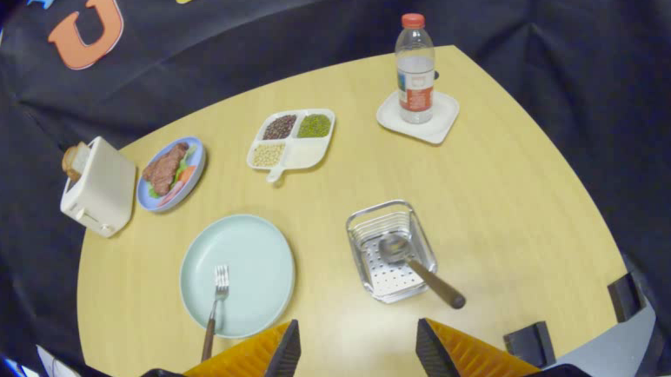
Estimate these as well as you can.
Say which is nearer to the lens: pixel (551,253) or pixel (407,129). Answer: pixel (551,253)
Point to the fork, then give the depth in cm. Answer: (220,295), 35.9 centimeters
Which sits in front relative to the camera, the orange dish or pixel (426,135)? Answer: no orange dish in this image
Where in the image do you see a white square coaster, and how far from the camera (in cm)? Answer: (418,118), 44.9 centimeters
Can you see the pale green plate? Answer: yep
